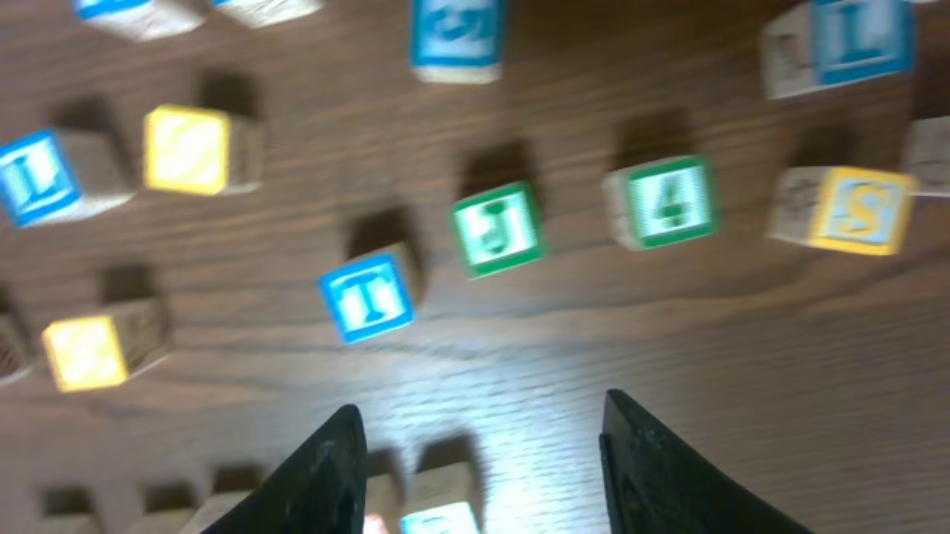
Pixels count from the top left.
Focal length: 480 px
> Which is closer to your fingertips, the small wooden cube seen at (202,141) or the yellow block seen at (80,340)?
The small wooden cube
